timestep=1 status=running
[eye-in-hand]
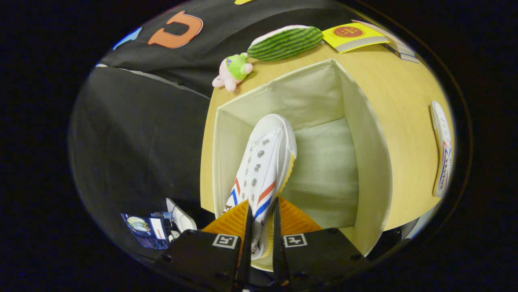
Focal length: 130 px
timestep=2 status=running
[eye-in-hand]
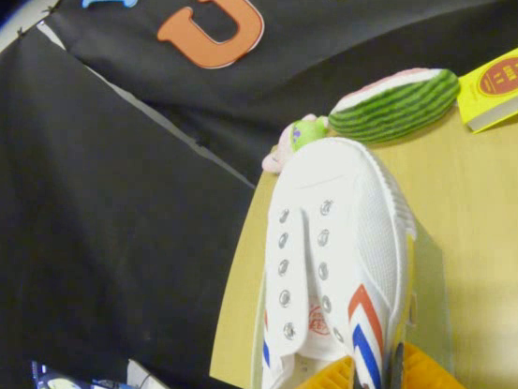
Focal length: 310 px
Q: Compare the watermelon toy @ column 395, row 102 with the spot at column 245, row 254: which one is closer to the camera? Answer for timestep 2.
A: the watermelon toy @ column 395, row 102
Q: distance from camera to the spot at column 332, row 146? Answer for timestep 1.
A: 25.5 cm
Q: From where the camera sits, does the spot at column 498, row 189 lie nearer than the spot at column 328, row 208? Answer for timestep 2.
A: no
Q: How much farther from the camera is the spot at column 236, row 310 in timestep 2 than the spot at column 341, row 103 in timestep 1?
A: 49.6 cm
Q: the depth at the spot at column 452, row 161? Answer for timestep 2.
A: 47.7 cm
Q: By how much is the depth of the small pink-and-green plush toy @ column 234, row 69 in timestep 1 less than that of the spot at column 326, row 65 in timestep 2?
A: 38.3 cm
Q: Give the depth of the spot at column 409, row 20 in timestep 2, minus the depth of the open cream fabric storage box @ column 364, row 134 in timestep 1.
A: 45.2 cm
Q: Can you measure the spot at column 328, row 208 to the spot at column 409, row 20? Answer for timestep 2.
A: 73.0 cm
